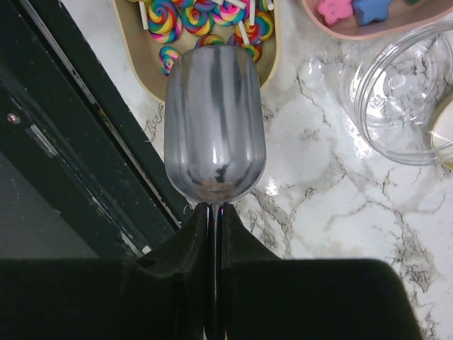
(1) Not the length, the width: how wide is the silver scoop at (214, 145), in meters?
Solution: ~0.046 m
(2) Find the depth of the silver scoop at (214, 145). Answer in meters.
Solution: ~0.123 m
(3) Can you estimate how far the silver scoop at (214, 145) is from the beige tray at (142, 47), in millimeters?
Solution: ~124 mm
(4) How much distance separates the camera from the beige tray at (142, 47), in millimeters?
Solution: ~201 mm
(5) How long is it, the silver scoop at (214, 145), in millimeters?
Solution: ~72 mm
